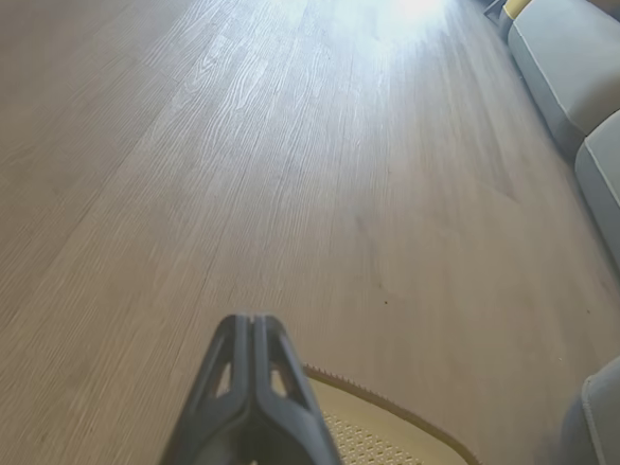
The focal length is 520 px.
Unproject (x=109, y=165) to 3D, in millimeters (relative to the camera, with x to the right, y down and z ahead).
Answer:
(-314, -104, 795)

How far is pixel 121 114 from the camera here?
2.943 ft

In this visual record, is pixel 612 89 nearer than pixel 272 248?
No

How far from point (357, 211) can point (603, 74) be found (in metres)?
1.317

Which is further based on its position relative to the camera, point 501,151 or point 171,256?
point 501,151

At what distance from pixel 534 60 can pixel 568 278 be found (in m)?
1.389

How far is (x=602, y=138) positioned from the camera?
5.647ft

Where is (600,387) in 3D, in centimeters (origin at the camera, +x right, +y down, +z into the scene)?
(41.2, 22.2, 75.7)

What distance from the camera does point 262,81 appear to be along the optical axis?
4.067 feet

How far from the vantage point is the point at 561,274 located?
51.05 inches

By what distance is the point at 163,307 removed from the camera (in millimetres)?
663

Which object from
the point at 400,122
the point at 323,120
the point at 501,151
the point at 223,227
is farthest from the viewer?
the point at 501,151

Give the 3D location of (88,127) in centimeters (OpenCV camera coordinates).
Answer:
(-36.3, -17.1, 83.2)

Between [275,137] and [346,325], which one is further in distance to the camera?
[275,137]

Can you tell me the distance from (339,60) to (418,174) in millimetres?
485

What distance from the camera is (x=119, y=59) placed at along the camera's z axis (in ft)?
3.308

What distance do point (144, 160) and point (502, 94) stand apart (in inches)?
67.75

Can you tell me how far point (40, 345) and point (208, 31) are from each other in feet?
3.171

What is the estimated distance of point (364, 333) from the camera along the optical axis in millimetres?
816

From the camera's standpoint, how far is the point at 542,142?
1.963 meters

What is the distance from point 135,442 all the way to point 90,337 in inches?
5.36

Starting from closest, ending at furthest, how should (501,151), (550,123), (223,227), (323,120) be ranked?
1. (223,227)
2. (323,120)
3. (501,151)
4. (550,123)

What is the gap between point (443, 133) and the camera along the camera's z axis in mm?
1563
